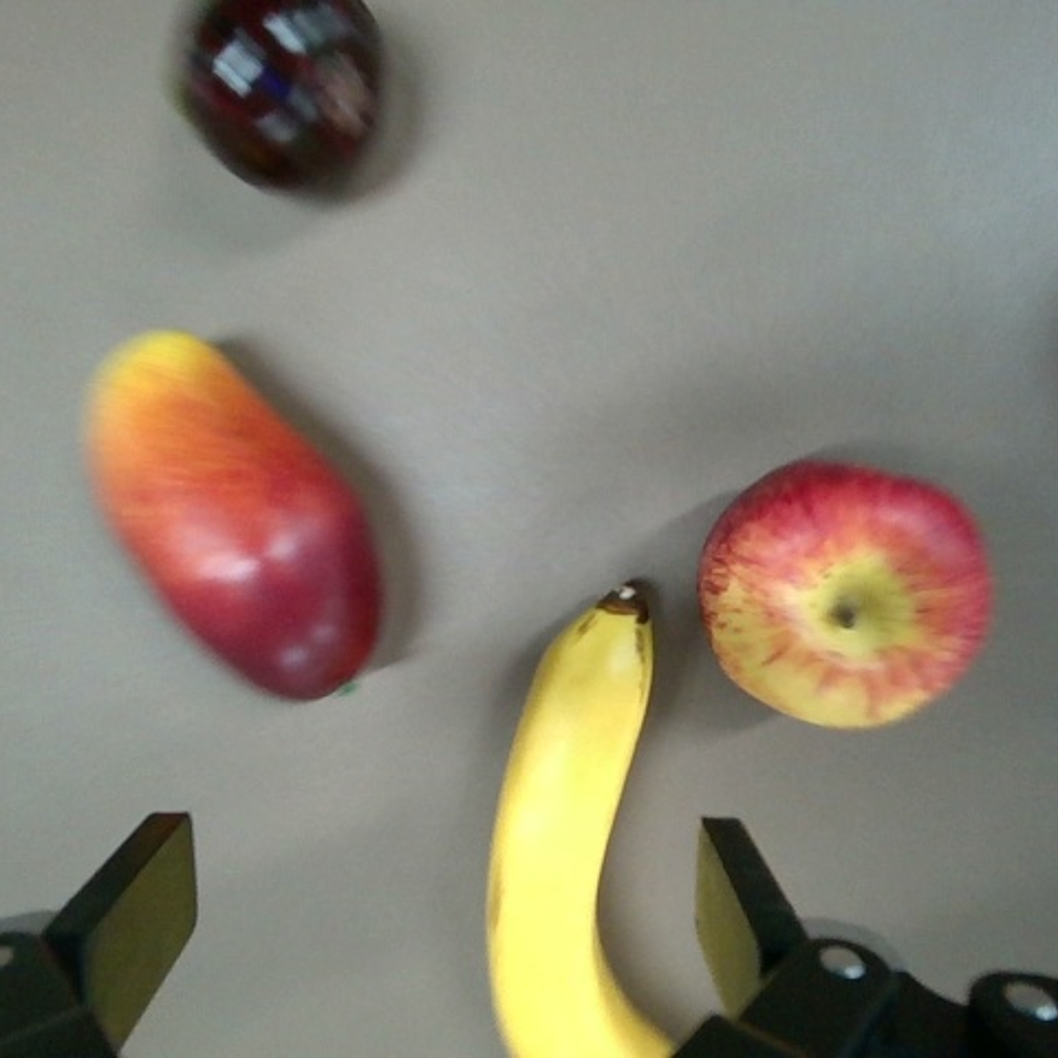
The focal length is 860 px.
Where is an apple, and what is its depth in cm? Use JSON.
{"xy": [840, 571], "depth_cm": 21.3}
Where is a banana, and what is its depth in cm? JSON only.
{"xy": [563, 1003], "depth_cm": 26.6}
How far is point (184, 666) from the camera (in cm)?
30.6
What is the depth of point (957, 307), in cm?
26.0
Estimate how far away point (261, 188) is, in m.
0.256
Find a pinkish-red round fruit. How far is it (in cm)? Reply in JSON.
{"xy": [278, 76], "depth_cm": 23.0}
